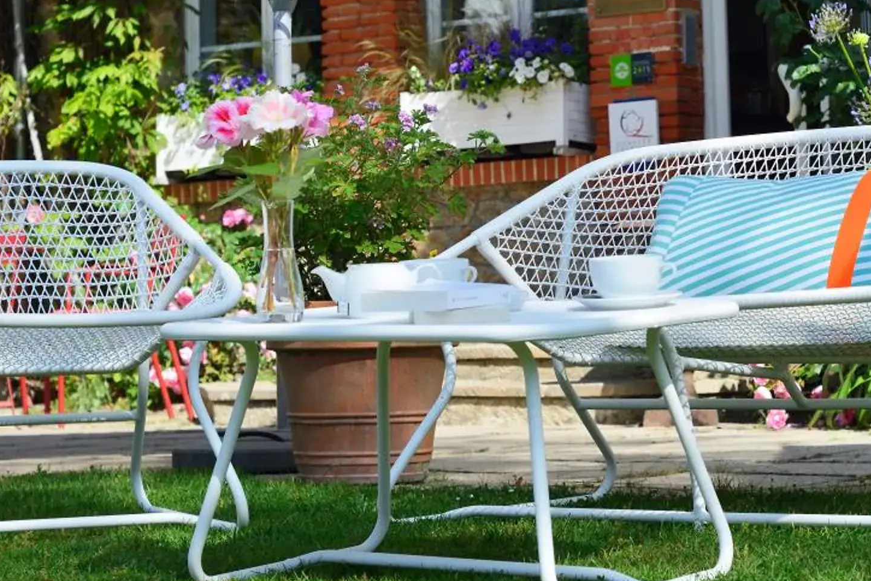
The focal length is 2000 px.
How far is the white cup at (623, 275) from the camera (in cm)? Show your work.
Endpoints: (589, 270), (667, 265)
Actual size ≈ 11.3 cm
Apparent size = √((667 − 589)² + (270 − 265)²) = 78 px
Depth = focal length × actual size ÷ apparent size = 2000 × 11.3 ÷ 78 = 289.7 cm
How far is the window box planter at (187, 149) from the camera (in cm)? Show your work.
Endpoints: (189, 112), (189, 177)
Actual size ≈ 26.7 cm
Apparent size = 177 − 112 = 65 px
Depth = focal length × actual size ÷ apparent size = 2000 × 26.7 ÷ 65 = 821.5 cm
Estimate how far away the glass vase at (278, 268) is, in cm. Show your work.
Endpoints: (281, 199), (281, 321)
Actual size ≈ 18.5 cm
Apparent size = 321 − 199 = 122 px
Depth = focal length × actual size ÷ apparent size = 2000 × 18.5 ÷ 122 = 303.3 cm
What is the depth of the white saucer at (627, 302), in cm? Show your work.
Endpoints: (577, 306), (679, 298)
Actual size ≈ 14.5 cm
Apparent size = √((679 − 577)² + (306 − 298)²) = 102 px
Depth = focal length × actual size ÷ apparent size = 2000 × 14.5 ÷ 102 = 284.3 cm
